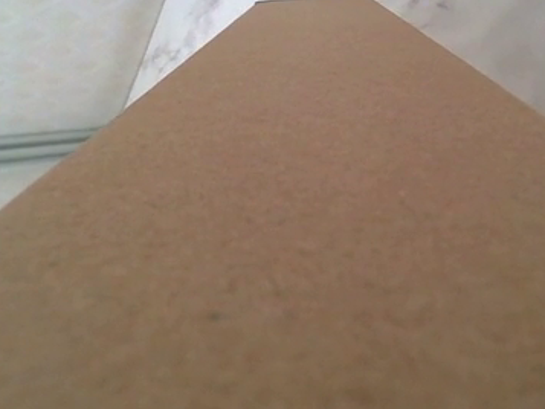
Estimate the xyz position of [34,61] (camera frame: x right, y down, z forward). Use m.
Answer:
(-0.281, -0.171, 0.744)

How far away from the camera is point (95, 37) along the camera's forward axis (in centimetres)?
73.4

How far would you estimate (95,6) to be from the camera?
2.236 feet

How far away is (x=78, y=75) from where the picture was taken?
0.800 meters

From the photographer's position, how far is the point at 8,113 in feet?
2.725

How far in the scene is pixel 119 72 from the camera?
82.0 cm

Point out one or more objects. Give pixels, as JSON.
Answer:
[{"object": "flat brown panel", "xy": [344, 315]}]

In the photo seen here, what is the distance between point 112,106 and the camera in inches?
35.31

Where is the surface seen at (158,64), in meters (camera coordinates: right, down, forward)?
(-0.131, -0.162, 0.711)

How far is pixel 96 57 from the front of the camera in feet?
2.533

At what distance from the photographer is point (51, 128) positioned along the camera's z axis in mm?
904
